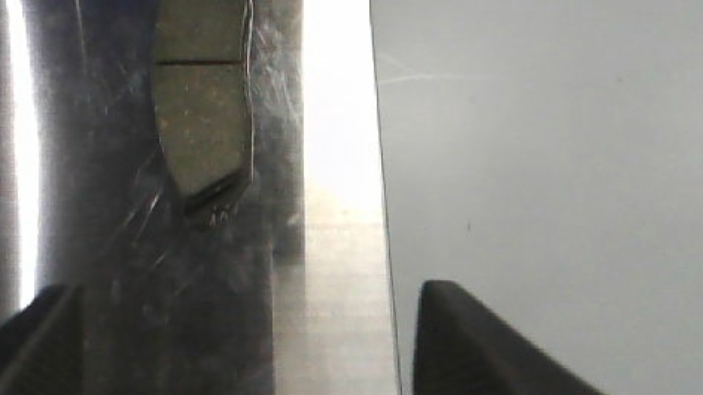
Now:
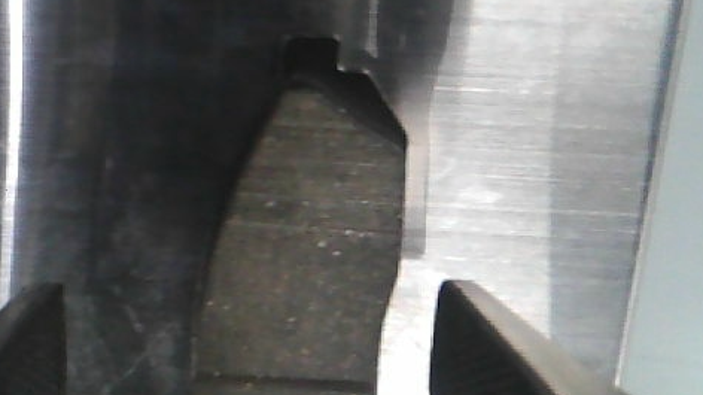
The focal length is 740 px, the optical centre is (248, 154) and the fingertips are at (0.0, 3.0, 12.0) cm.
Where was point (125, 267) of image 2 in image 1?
[117, 41]
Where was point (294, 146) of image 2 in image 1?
out of view
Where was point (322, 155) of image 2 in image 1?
out of view
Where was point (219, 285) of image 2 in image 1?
[162, 16]
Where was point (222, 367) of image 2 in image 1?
[165, 57]
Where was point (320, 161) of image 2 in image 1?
out of view
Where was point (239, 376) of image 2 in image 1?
[173, 61]
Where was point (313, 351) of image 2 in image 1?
[208, 45]
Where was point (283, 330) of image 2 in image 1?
[193, 35]
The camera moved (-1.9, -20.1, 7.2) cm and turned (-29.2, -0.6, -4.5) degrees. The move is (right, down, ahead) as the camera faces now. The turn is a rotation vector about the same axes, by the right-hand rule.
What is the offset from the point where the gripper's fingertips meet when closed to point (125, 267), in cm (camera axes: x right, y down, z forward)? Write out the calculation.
Match in image 1: (117, 41)
Lens distortion: small
Without the rotation = (117, 41) rotated by (29.2, 0.6, 4.5) degrees = (122, -434)
Shift in y = -434 − 267 = -701 px
Pixels from centre = -434 − 154 = -588 px
Depth = (focal length × move down − pixels from centre × move ahead) / shift = (740 × (-20.1) − (-588) × 7.2) / (-701) = (-14874 − (-4233.6)) / (-701) = -10640.4 / (-701) = 15.2 cm
Right of the camera = (x − centre x) × depth / focal length = (125 − 248) × 15.2 / 740 = -2.5 cm
Down from the camera = (y − centre y) × depth / focal length = (267 − 154) × 15.2 / 740 = 2.3 cm
Offset = (right, down, depth) − fingertips = (-2.5, 2.3, 15.2) − (0.0, 3.0, 12.0) = (-2.5, -0.7, 3.2) cm
Between the fingers? no
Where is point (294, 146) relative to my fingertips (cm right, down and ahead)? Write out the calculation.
Match in image 1: out of view, so can't triangulate
Estimated depth ≈ 12.8 cm
Right of the camera = (x − centre x) × depth / focal length = (294 − 248) × 12.8 / 740 = 0.8 cm
Down from the camera = (y − centre y) × depth / focal length = (146 − 154) × 12.8 / 740 = -0.1 cm
Offset = (right, down, depth) − fingertips = (0.8, -0.1, 12.8) − (0.0, 3.0, 12.0) = (0.8, -3.1, 0.8) cm
Between the fingers? no
